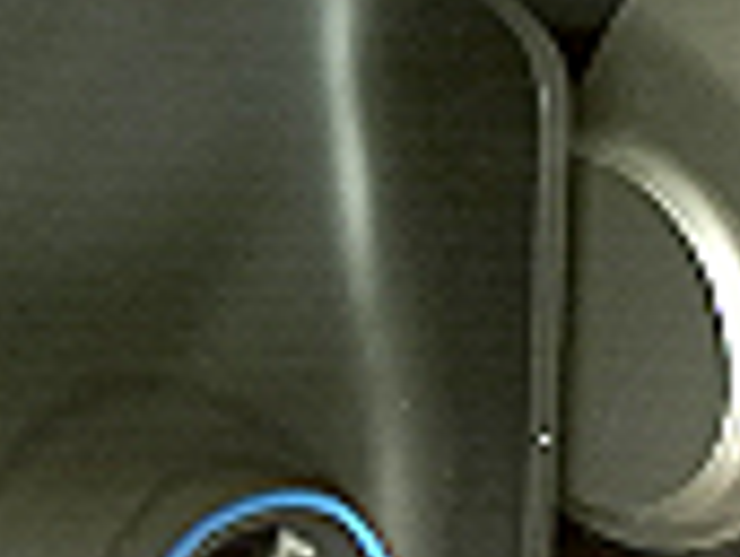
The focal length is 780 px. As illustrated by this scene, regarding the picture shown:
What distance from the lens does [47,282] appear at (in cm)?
16.4

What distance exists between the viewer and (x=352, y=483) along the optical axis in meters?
0.217

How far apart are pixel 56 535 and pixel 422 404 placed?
97mm

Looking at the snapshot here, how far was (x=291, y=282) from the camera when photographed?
0.198m

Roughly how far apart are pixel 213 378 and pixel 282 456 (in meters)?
0.030

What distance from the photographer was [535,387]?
20.3 cm

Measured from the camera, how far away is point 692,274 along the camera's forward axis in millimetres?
175

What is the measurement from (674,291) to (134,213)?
0.407 feet

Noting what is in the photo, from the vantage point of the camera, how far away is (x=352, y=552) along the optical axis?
219mm

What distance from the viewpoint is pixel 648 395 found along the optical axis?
0.631ft

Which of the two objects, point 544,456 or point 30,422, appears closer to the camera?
point 30,422

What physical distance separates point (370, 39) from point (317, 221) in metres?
0.048

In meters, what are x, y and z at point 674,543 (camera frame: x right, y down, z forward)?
(0.079, 0.069, 0.203)

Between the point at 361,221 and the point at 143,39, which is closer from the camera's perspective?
the point at 143,39

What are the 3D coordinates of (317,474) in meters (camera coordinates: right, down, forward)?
(-0.014, 0.052, 0.210)

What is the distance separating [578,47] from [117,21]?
7.02 inches

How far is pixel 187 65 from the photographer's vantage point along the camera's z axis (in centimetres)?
17.7

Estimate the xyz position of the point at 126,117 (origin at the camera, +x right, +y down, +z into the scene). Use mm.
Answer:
(-53, -35, 170)

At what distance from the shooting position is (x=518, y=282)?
0.649ft

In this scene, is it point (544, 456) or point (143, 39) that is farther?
point (544, 456)
